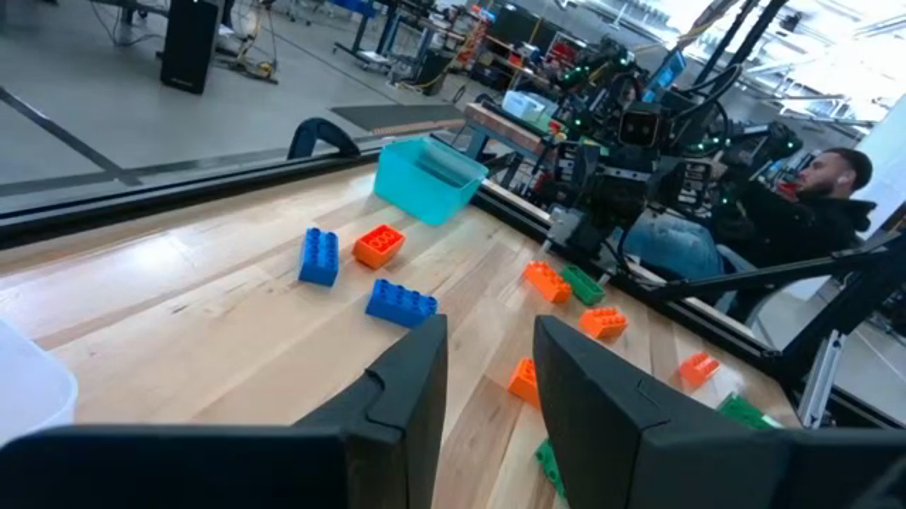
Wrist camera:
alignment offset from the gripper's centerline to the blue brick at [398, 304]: Left: 2.5 inches and down: 4.9 inches.
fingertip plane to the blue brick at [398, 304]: 11.0 inches.
